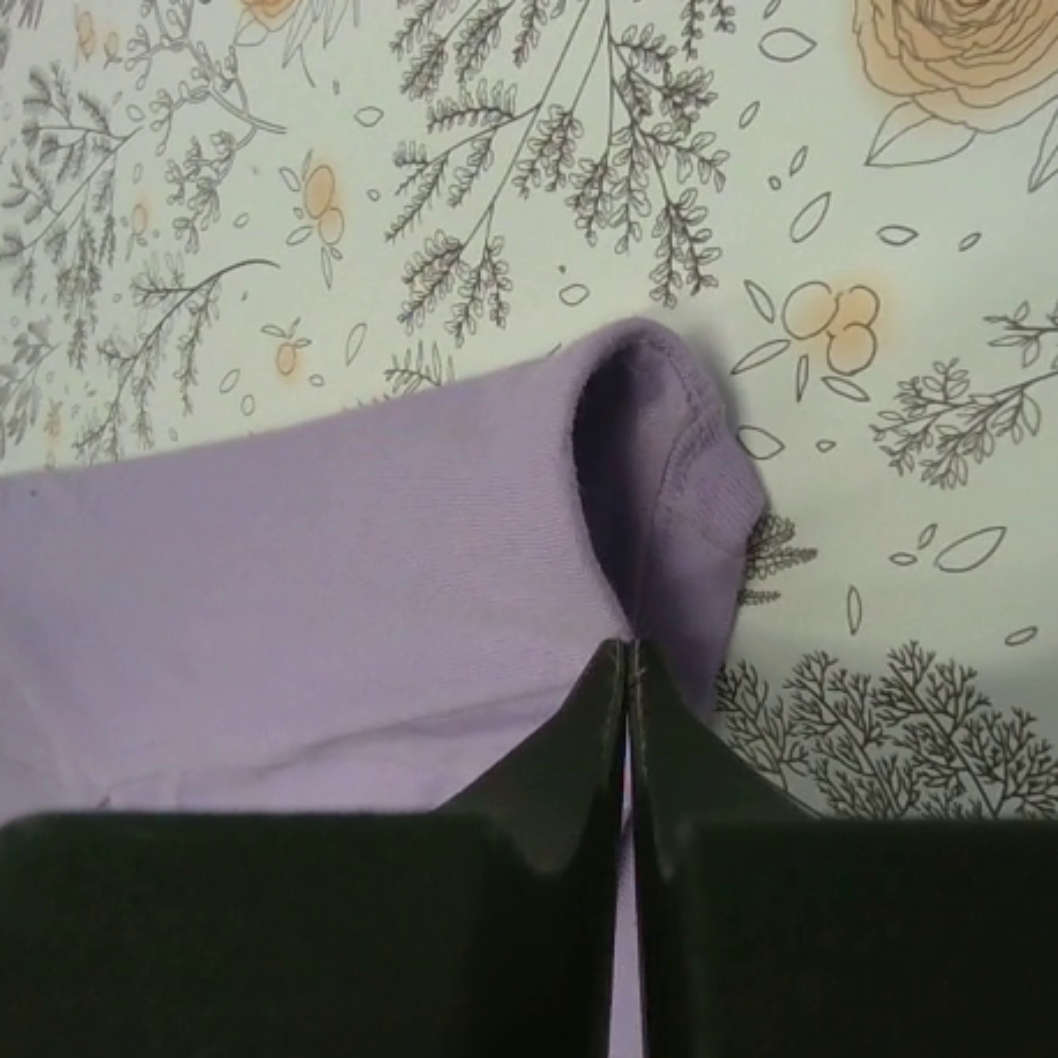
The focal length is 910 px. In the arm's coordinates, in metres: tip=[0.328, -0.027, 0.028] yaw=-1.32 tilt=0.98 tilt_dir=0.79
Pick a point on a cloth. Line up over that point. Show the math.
Cloth: pixel (324, 615)
Where the gripper would land: (685, 645)
Offset right in the image: about -0.106 m
Offset up in the image: about -0.005 m (as if seen from straight overhead; perspective puts the point's pixel above the landing spot)
Image right, in the arm's axes = (cos(yaw), sin(yaw)) = (cos(-1.32), sin(-1.32)) = (0.248, -0.969)
Image up, in the arm's axes = (-sin(yaw), cos(yaw)) = (0.969, 0.248)
Move = offset right * image right + offset up * image up = -0.106 * (0.248, -0.969) + (-0.005) * (0.969, 0.248) = (-0.031, 0.101) m
New position = tip + move = (0.328, -0.027) + (-0.031, 0.101) = (0.297, 0.074) m
Length of the move = sqrt((-0.031)^2 + 0.101^2) = 0.106 m
Already lined up (within 0.02 m)? 0.106 >= 0.02, so no
